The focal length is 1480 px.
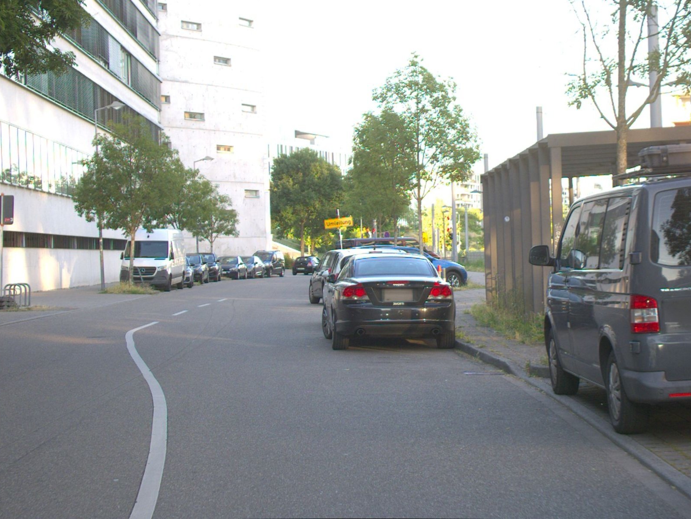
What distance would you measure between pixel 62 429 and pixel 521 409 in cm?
412

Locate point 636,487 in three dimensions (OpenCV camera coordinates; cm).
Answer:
(180, 140, 917)

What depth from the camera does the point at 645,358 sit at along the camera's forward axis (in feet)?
34.8

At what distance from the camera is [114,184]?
183 ft

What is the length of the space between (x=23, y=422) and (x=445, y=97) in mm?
32961

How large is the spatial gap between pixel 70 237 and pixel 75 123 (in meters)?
10.7

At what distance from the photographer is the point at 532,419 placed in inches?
500

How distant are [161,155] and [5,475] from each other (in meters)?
46.1

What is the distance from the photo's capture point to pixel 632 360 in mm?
10909

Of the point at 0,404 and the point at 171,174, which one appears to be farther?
the point at 171,174

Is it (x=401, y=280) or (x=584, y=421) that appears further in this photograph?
(x=401, y=280)

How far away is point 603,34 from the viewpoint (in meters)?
16.3

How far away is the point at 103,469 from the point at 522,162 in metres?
15.2

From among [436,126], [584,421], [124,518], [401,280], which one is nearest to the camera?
[124,518]

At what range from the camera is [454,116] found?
43624mm

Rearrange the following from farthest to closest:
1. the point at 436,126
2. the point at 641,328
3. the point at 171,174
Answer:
the point at 171,174, the point at 436,126, the point at 641,328

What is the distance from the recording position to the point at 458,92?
4376cm

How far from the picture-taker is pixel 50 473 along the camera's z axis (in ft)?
32.8

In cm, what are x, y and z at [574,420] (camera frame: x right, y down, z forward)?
(197, 138, 1273)

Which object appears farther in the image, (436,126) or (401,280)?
(436,126)

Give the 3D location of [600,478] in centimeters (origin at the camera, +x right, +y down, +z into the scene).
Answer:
(165, 141, 961)

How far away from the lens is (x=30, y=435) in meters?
11.9

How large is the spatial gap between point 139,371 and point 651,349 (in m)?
8.86
